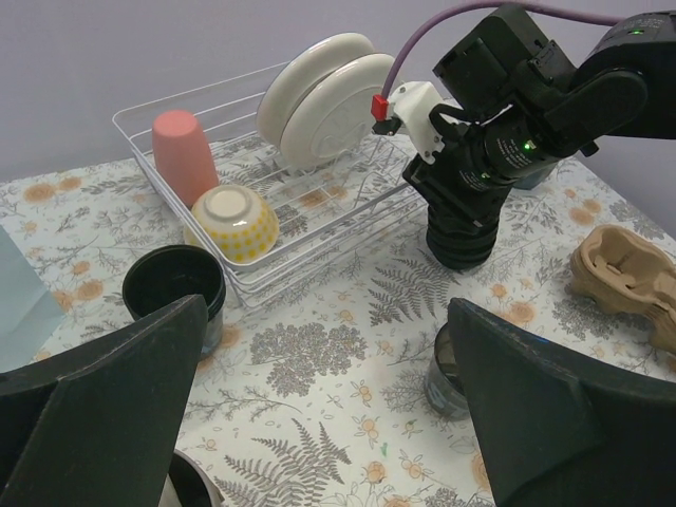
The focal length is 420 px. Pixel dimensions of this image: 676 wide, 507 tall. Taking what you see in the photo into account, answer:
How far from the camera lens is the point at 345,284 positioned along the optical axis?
0.530 meters

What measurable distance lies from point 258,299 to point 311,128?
0.736 ft

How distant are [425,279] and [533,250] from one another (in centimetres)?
18.3

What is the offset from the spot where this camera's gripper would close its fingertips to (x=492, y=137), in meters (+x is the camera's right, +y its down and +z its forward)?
(0.134, -0.115, 0.185)

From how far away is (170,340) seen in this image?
0.388 feet

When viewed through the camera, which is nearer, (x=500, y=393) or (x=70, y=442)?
(x=70, y=442)

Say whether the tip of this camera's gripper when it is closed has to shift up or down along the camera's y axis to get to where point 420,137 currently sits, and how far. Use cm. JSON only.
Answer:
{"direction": "up", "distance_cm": 13.0}

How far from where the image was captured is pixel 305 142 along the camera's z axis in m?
0.543

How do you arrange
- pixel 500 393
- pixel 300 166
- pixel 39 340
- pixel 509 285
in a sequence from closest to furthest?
pixel 500 393, pixel 39 340, pixel 509 285, pixel 300 166

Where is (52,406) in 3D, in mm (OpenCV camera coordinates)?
(-46, 25, 68)

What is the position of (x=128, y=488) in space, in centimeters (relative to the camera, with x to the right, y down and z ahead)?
(-4.6, 5.3, 9.4)

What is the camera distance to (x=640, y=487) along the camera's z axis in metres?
0.062

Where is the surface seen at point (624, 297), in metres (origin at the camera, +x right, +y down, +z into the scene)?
(0.348, 0.047, 0.483)

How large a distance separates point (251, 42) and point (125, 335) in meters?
0.620

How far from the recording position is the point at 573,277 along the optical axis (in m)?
0.572

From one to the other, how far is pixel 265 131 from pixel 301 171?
0.271 ft

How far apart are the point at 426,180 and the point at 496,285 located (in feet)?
0.755

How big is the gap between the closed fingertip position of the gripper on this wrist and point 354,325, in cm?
35.1

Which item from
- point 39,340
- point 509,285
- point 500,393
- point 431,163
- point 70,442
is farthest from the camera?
point 509,285

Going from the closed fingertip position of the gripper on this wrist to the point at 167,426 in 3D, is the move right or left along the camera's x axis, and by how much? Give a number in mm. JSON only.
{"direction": "left", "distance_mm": 45}

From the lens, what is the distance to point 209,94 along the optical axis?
2.102ft

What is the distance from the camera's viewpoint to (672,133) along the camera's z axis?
9.97 inches

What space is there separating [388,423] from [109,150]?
1.858ft

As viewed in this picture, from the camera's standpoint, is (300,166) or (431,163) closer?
(431,163)

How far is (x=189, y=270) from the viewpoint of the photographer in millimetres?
411

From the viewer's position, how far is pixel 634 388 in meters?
0.070
